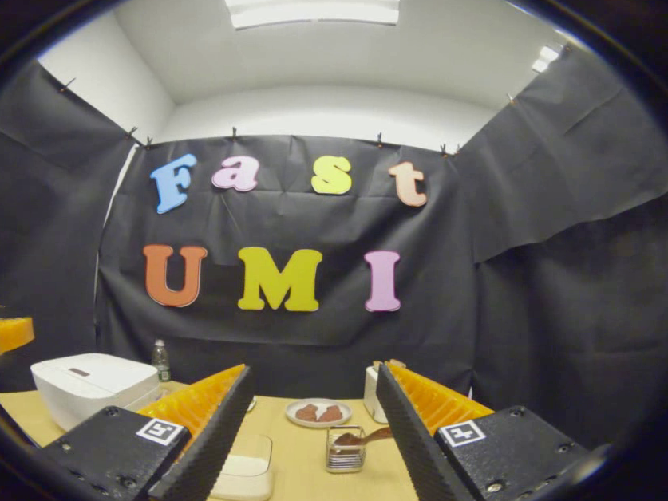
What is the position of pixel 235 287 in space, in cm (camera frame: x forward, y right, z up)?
(103.3, -42.2, -17.8)

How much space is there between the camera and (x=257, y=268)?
1.066 m

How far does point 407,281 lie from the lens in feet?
3.828

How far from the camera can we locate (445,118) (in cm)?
183.8

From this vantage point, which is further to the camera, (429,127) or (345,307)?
(429,127)

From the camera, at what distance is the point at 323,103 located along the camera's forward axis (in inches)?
69.36

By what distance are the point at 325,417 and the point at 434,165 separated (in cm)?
149.1

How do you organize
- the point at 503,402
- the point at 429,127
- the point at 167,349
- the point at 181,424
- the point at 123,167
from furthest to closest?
1. the point at 429,127
2. the point at 123,167
3. the point at 167,349
4. the point at 503,402
5. the point at 181,424

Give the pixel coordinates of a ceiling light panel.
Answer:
(313,4)

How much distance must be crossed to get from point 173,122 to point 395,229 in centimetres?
215.2

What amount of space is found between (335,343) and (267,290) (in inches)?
15.64

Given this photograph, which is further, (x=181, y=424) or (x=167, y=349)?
(x=167, y=349)

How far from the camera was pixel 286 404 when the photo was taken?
0.702 metres

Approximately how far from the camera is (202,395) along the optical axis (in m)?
0.092

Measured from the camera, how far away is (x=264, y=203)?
1.142m

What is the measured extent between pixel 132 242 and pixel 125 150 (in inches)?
25.79

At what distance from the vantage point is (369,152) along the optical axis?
1.330 meters

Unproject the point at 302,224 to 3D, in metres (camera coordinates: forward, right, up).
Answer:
(1.143, -0.139, 0.134)
